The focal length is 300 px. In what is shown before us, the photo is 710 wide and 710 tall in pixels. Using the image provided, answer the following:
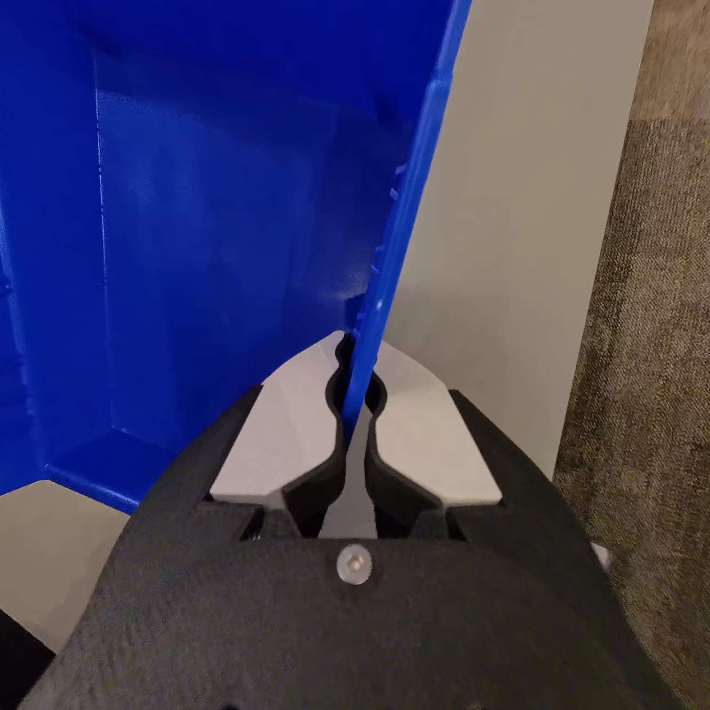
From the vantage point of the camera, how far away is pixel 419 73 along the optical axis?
11.7 centimetres

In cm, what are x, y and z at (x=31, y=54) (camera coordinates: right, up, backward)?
(-15.3, 14.2, -14.1)

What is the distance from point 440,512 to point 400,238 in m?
0.067

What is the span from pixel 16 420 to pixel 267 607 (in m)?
0.238

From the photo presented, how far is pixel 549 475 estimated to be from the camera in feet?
0.648

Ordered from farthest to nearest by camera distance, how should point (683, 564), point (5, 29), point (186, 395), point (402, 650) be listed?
point (683, 564) > point (186, 395) > point (5, 29) > point (402, 650)

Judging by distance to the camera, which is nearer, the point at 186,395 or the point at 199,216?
the point at 199,216

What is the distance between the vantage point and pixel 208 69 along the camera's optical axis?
0.510 ft

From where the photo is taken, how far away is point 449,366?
227 mm

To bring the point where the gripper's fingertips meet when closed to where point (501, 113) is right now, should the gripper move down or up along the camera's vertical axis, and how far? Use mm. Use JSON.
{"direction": "up", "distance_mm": 189}

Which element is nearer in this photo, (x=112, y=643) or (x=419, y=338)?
(x=112, y=643)

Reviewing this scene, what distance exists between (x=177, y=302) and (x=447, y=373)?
7.74 inches

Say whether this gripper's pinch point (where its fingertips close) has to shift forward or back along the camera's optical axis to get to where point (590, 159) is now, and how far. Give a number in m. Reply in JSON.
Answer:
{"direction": "forward", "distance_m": 0.074}

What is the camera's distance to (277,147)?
161 millimetres

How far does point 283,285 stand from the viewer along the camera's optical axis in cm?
18.1

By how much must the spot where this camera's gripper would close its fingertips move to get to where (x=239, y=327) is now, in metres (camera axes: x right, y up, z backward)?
(-0.075, 0.010, -0.049)

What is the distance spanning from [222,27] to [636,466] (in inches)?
41.48

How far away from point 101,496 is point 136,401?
65mm

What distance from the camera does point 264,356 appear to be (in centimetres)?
19.6

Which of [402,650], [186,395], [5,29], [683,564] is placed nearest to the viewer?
[402,650]

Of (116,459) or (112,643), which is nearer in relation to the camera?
(112,643)

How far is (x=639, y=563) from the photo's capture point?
0.712 m

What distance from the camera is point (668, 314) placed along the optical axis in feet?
2.484

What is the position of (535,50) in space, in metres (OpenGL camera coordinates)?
(0.147, 0.248, -0.242)

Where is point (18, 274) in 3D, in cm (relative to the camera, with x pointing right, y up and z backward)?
(-18.4, 4.4, -16.3)

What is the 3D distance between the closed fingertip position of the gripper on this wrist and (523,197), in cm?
19.1

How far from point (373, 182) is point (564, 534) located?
0.534 ft
